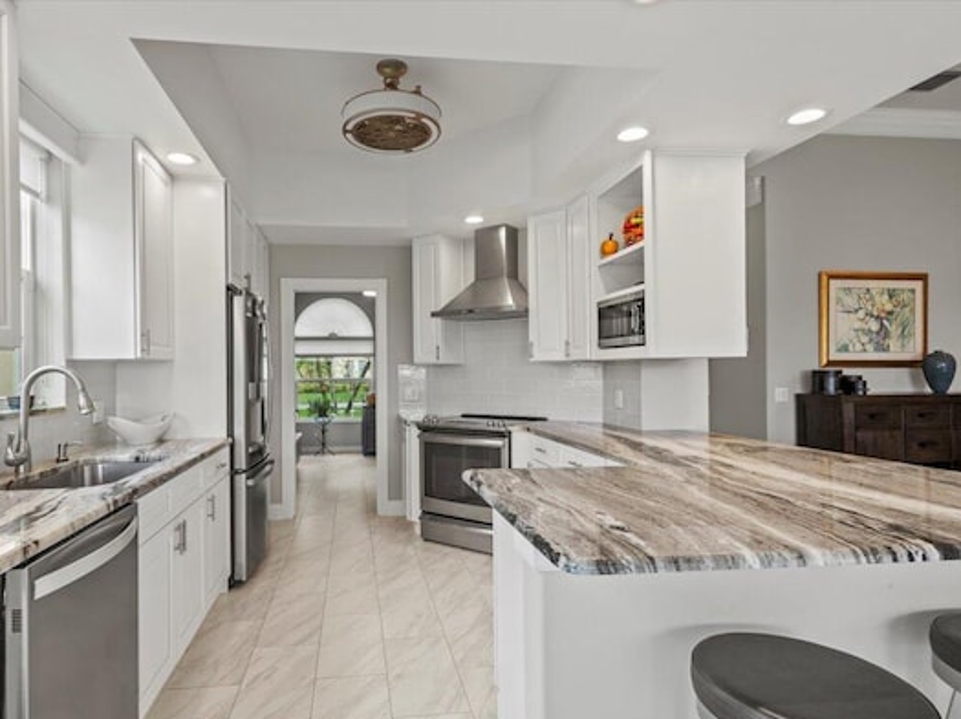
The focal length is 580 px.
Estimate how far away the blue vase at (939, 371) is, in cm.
386.5
